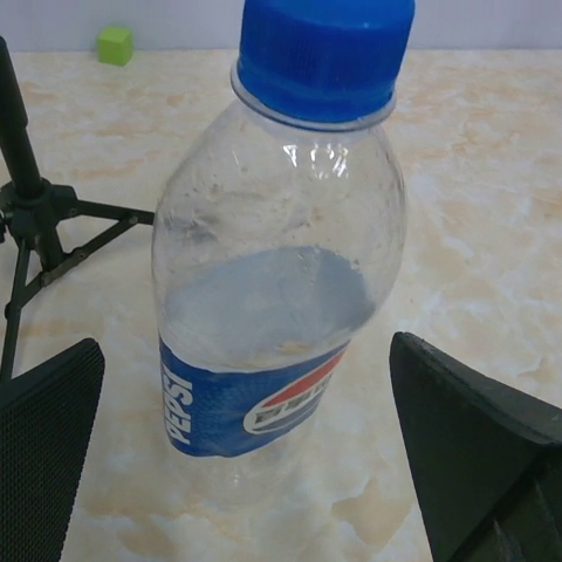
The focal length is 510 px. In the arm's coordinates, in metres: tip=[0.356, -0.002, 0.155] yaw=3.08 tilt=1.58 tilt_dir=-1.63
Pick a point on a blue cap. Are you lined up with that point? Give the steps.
Blue cap: at (320, 46)
Going straight down, the gripper lands at: (247, 346)
Offset right in the picture ~ 0.005 m
Offset up in the picture ~ -0.002 m
Picture right, in the arm's axes = (cos(yaw), sin(yaw)) = (cos(3.08), sin(3.08)) = (-0.998, 0.062)
Picture up, in the arm's axes = (-sin(yaw), cos(yaw)) = (-0.062, -0.998)
Move = offset right * picture right + offset up * picture up = 0.005 * (-0.998, 0.062) + (-0.002) * (-0.062, -0.998) = (-0.005, 0.002) m
Goal = tip + move = (0.356, -0.002) + (-0.005, 0.002) = (0.351, 0.000) m
Length of the move = sqrt((-0.005)**2 + 0.002**2) = 0.005 m
Lined up (within 0.02 m)? 0.005 < 0.02, so yes
